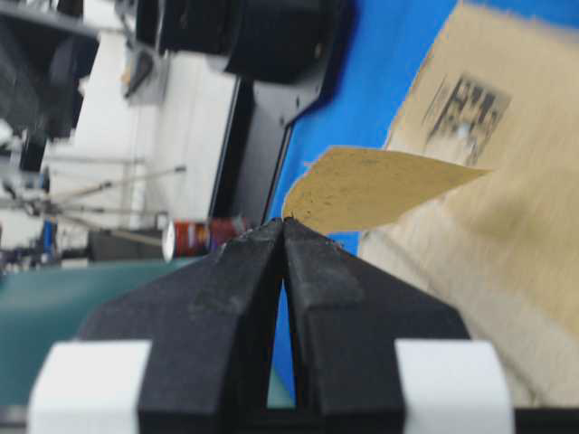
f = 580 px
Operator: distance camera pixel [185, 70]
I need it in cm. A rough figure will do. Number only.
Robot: 360
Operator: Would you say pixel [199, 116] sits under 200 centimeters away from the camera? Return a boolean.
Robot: False
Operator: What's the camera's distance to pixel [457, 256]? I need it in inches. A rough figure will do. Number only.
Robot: 9
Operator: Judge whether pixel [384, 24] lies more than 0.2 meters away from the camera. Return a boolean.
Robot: True
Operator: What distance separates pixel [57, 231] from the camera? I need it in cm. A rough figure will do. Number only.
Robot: 340
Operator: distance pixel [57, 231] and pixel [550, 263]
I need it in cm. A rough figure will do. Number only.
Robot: 351
